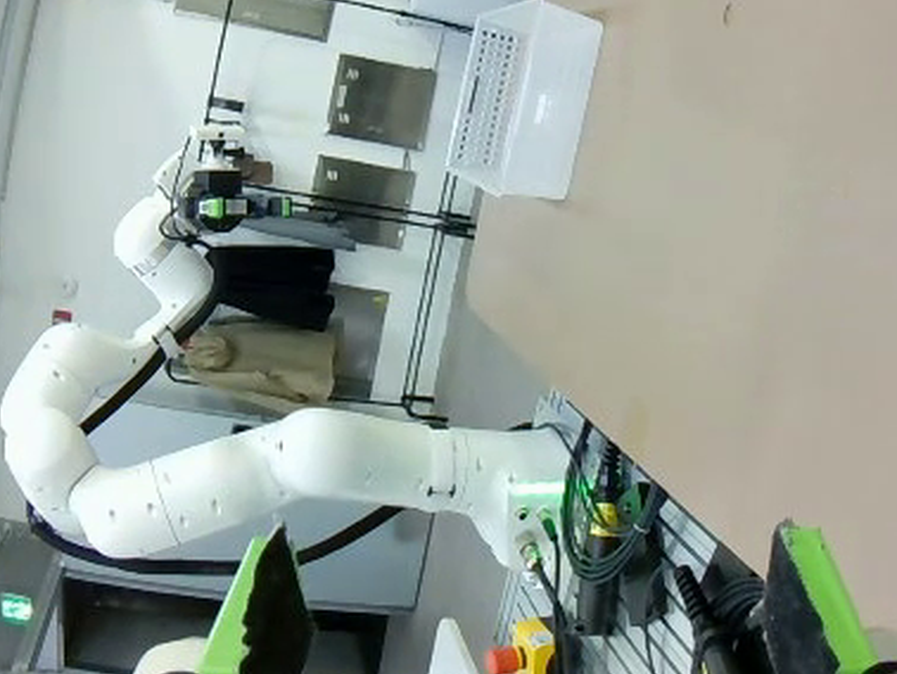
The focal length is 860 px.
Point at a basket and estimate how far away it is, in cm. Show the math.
Position in the image: (525, 96)
Opposite edges: (503, 194), (544, 2)
Apparent size = √((544 − 503)² + (194 − 2)²) = 196 px
True size ≈ 19.8 cm
Depth = focal length × true size / apparent size = 860 × 19.8 / 196 = 86.9 cm
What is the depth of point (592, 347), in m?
0.773
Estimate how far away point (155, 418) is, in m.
3.804
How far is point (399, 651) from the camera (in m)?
4.566
